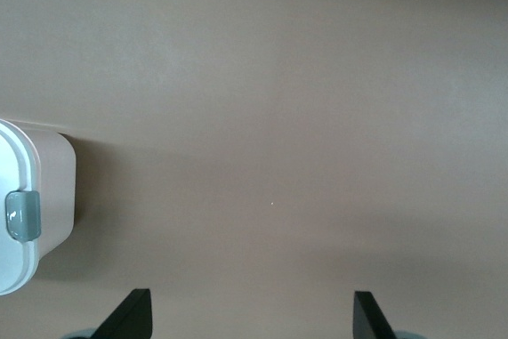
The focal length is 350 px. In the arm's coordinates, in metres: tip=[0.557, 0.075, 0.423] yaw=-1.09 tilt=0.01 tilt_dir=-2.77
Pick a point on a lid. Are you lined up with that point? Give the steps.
Lid: pixel (16, 222)
Going straight down, the gripper lands at: (270, 177)
Offset right in the image ≈ -0.327 m
Offset up in the image ≈ -0.034 m
Image right, in the arm's axes = (cos(yaw), sin(yaw)) = (cos(-1.09), sin(-1.09)) = (0.462, -0.887)
Image up, in the arm's axes = (-sin(yaw), cos(yaw)) = (0.887, 0.462)
Move = offset right × image right + offset up × image up = -0.327 × (0.462, -0.887) + (-0.034) × (0.887, 0.462) = (-0.181, 0.274) m
Target = tip + move = (0.557, 0.075) + (-0.181, 0.274) = (0.376, 0.349) m
Distance to move = √((-0.181)² + 0.274²) = 0.328 m
Lined up (within 0.02 m)? 0.328 ≥ 0.02, so no
